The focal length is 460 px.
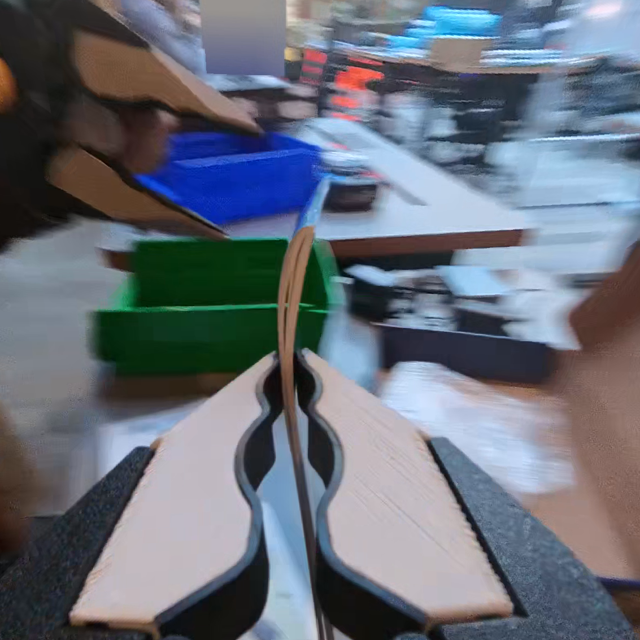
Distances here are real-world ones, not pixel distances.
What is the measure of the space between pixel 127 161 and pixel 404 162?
3.577 feet

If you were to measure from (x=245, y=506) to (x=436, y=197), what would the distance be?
102.4 centimetres

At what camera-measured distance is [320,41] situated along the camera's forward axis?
3627 millimetres

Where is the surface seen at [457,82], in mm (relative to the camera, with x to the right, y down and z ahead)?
(863, -1458, 3337)

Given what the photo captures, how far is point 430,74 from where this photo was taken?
11.728 feet

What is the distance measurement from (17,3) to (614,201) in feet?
13.941

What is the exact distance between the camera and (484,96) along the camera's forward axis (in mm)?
3518

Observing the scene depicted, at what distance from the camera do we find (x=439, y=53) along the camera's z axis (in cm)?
329.6

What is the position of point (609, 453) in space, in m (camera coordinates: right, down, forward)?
(0.261, 0.126, 0.414)

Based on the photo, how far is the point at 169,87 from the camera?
24.6cm

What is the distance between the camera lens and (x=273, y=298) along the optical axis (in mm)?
745

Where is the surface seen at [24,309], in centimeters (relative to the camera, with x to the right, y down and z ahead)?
(-136.8, -2.7, 205.3)

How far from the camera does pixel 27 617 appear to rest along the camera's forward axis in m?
0.054

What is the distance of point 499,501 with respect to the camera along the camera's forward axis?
8.0 centimetres

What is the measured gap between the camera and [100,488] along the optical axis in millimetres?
78
